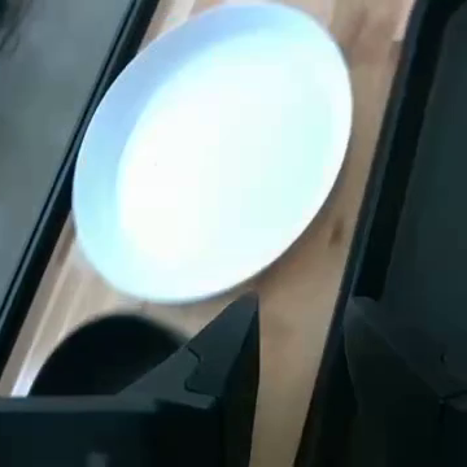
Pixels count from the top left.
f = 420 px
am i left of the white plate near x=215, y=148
no
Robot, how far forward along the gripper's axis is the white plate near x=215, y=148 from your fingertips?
32.2 centimeters from the fingertips.
